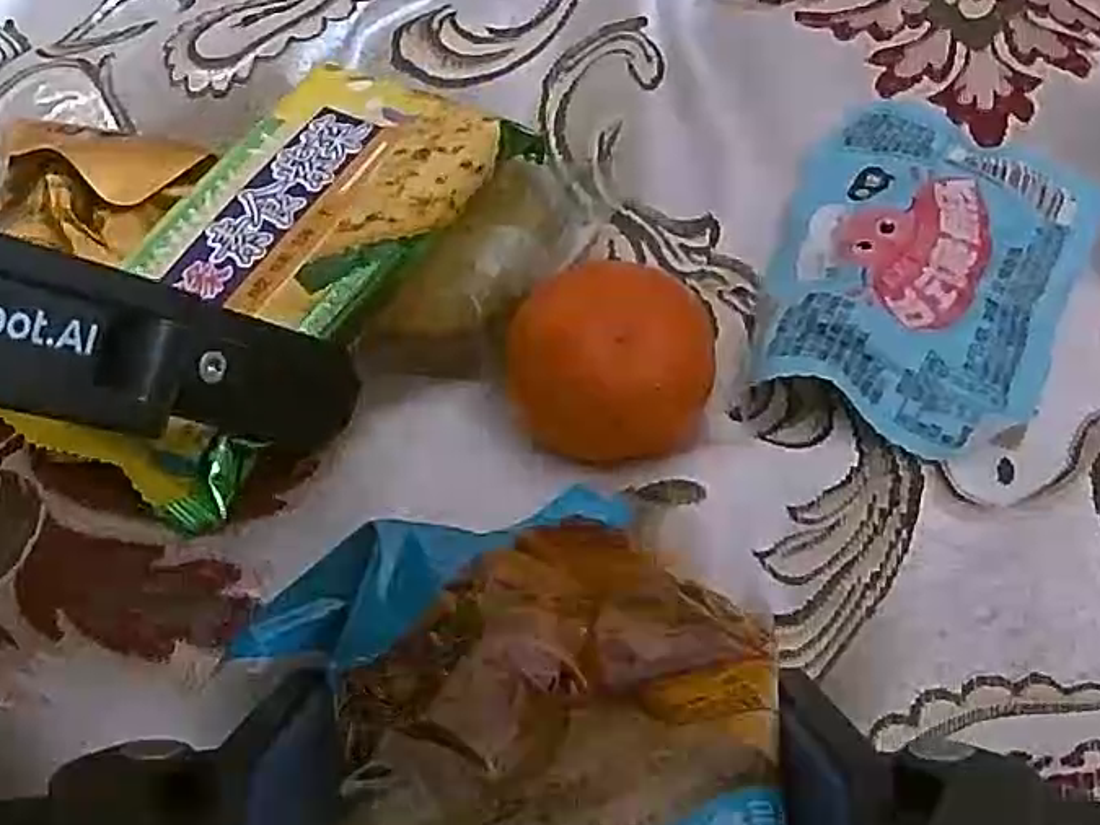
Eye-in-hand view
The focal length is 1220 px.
Physically, between the light blue packet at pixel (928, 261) and the orange ball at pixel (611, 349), the wider object is the light blue packet.
With respect to the light blue packet, the orange ball is positioned to the left in the frame.
